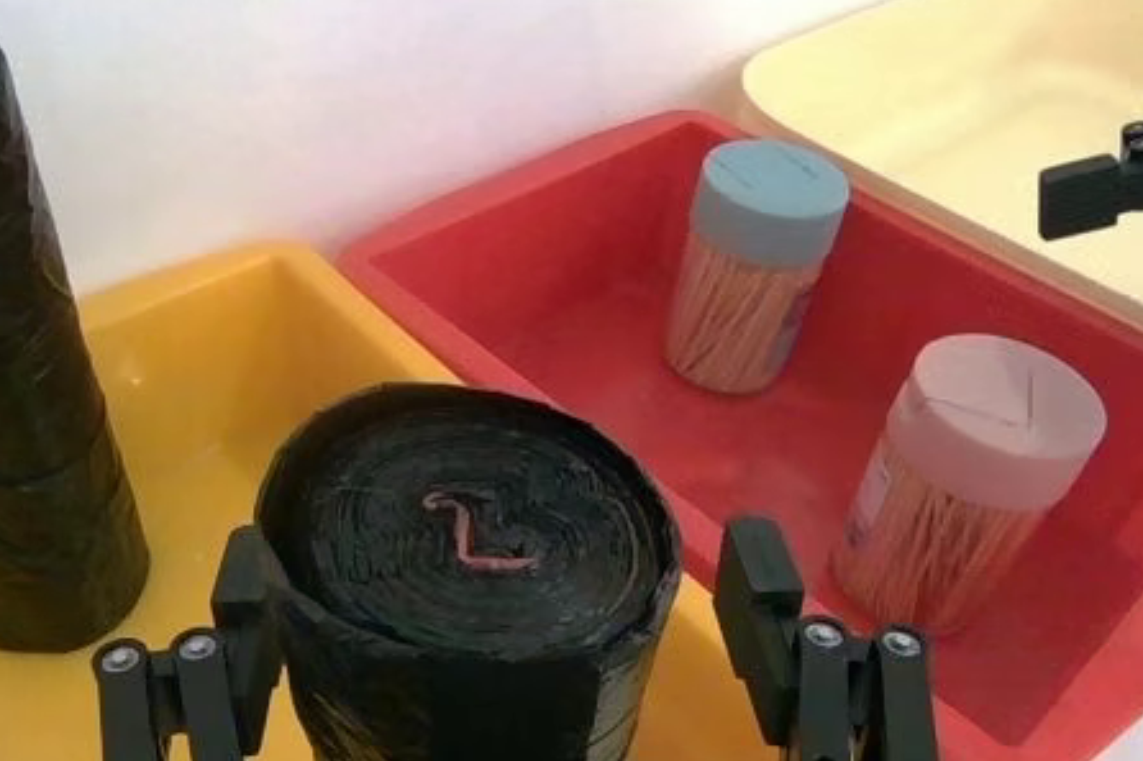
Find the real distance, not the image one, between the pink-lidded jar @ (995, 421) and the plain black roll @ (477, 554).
19.6 centimetres.

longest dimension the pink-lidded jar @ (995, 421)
8.8 centimetres.

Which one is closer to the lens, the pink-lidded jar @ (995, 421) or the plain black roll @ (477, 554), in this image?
The plain black roll.

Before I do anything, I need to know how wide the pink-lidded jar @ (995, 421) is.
4.6 centimetres.

